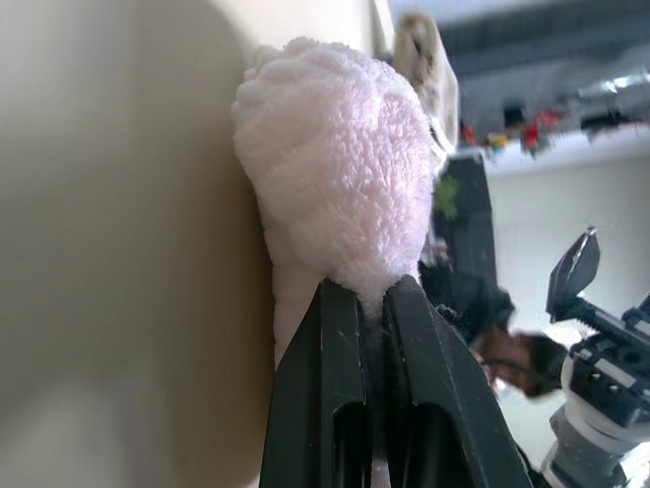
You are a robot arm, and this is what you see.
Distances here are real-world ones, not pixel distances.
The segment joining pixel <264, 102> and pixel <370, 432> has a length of 6.7 cm.
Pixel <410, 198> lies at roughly 8.2 cm from the camera.
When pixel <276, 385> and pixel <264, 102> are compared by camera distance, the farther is pixel <264, 102>.
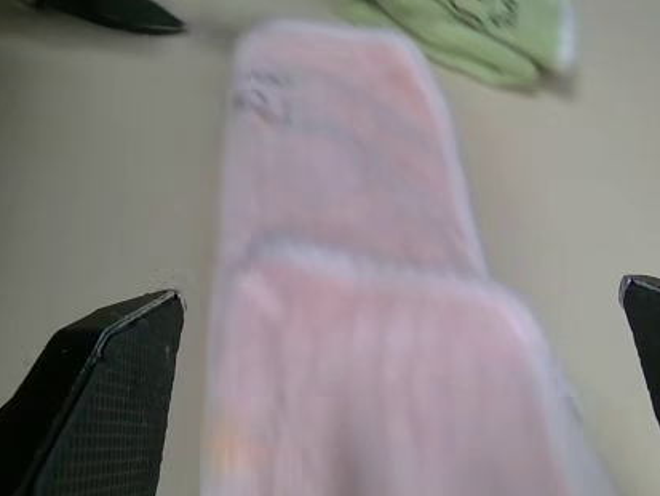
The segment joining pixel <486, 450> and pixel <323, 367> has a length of 6.6 cm.
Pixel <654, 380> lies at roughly 9.0 cm from the camera.
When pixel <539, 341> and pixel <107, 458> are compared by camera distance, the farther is pixel <539, 341>.
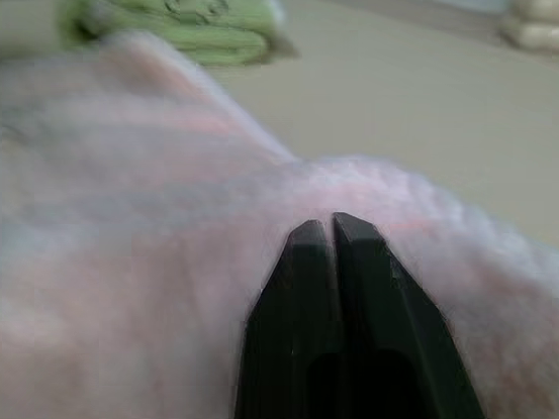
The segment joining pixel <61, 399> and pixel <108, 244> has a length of 3.4 cm.
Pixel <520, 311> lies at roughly 7.6 cm from the camera.
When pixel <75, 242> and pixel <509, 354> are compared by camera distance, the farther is pixel <75, 242>.
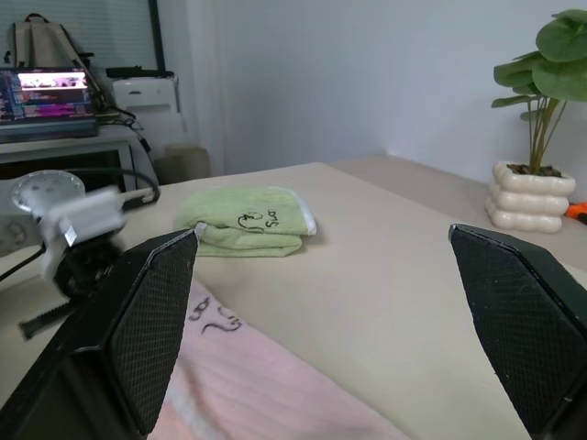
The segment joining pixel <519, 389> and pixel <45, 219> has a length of 32.6 cm.
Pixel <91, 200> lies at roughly 28.3 cm from the camera.
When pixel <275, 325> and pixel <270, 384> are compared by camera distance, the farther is pixel <275, 325>.
